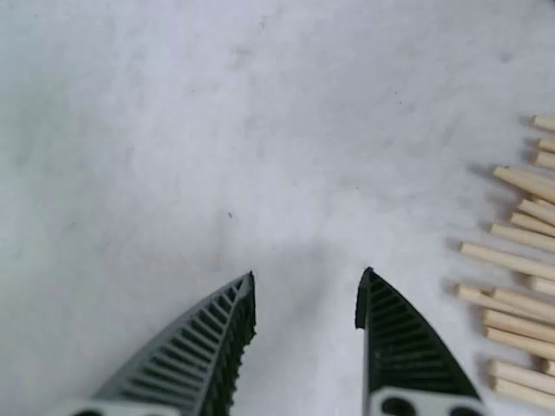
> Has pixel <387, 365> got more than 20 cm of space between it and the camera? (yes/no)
no
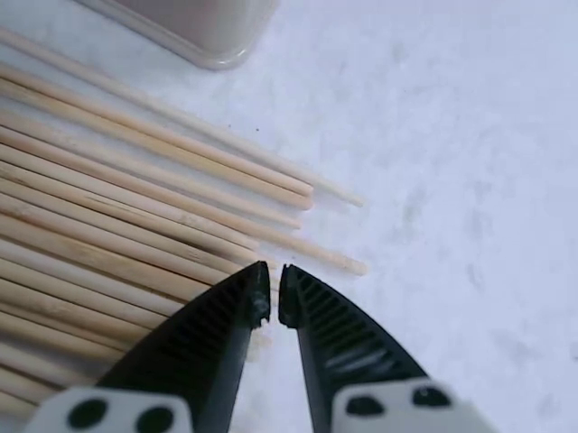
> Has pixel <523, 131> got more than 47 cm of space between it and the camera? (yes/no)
no
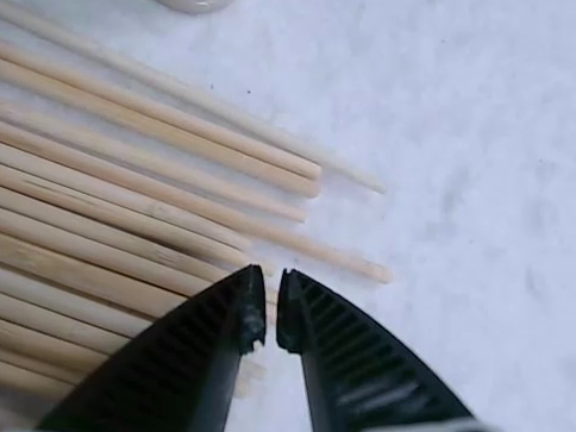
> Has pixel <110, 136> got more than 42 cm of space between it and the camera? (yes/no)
no
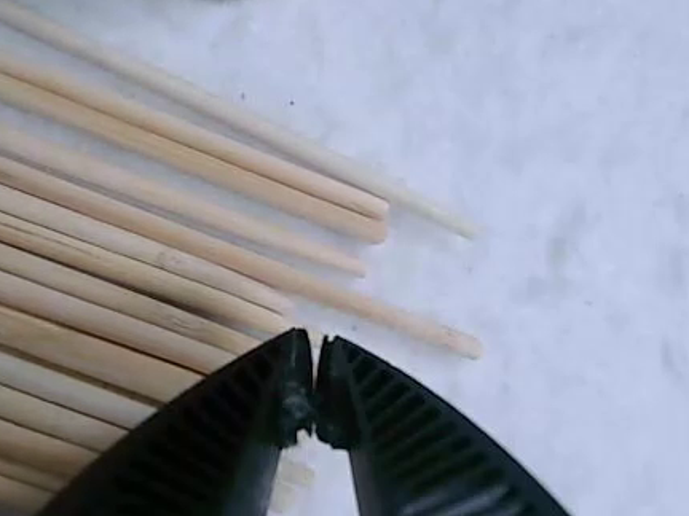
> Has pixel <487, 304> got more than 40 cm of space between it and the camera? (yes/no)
no
